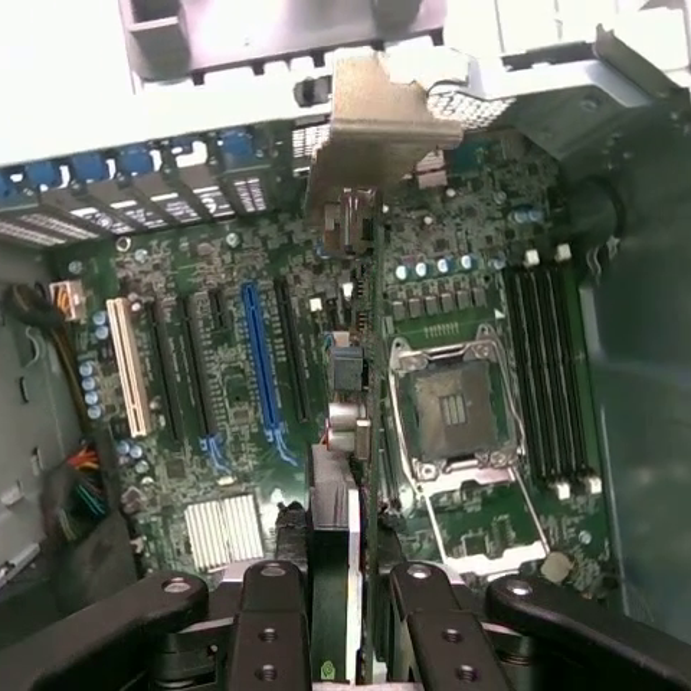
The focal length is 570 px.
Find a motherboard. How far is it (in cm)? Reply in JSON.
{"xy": [218, 351], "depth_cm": 36.0}
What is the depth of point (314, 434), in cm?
36.2
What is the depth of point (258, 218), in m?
0.356
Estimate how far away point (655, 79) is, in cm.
21.5
